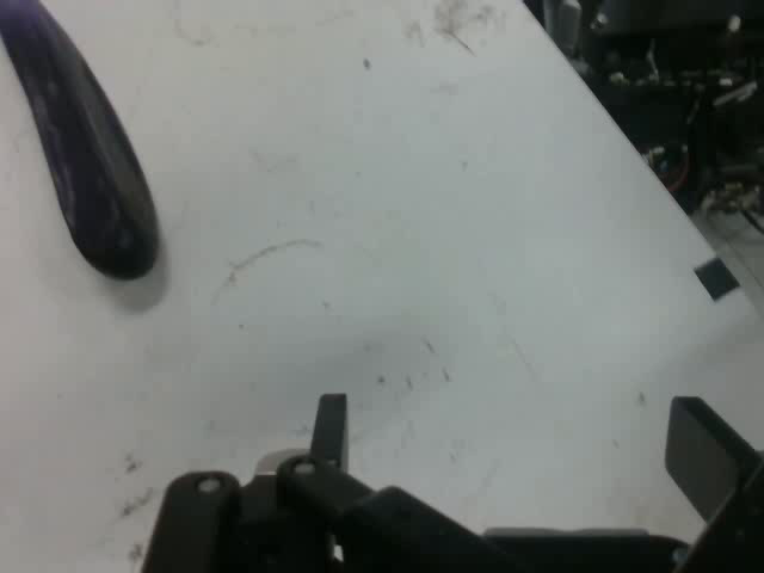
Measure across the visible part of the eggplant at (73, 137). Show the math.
Actual size ≈ 4.2 cm
Edge pixels: (43, 149), (119, 120)
Size in the image = √((119 − 43)² + (149 − 120)²) = 81 px
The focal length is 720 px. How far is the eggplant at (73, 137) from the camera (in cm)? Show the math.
Depth = focal length × actual size / size in the image = 720 × 4.2 / 81 = 37.3 cm
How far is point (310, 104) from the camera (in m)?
0.392
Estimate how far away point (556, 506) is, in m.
0.360
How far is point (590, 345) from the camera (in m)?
0.365
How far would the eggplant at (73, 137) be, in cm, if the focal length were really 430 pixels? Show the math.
Depth = focal length × actual size / size in the image = 430 × 4.2 / 81 = 22.3 cm
